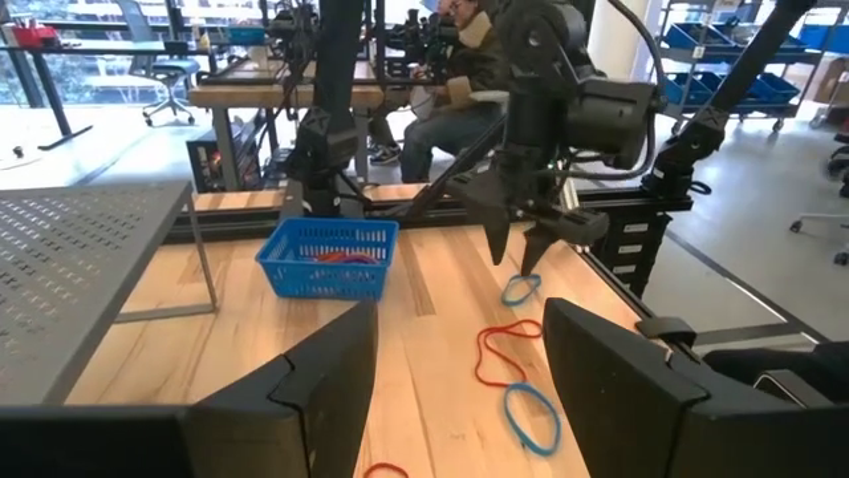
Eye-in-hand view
I need to move sideways to line up with the blue basket at <305, 278>, and the move is 15.1 centimetres to the left.
The fingertips would come level with the blue basket at <305, 278> after a forward move of 35.3 centimetres.
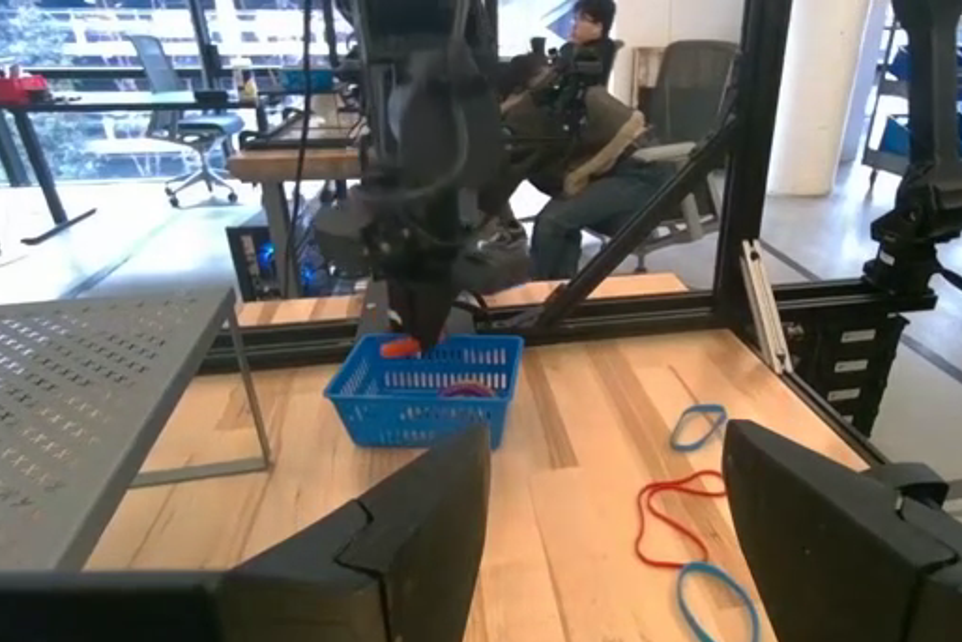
I need to move sideways to line up with the blue basket at <392, 401>, and the move is 14.6 centimetres to the left.
The fingertips would come level with the blue basket at <392, 401> after a forward move of 34.4 centimetres.
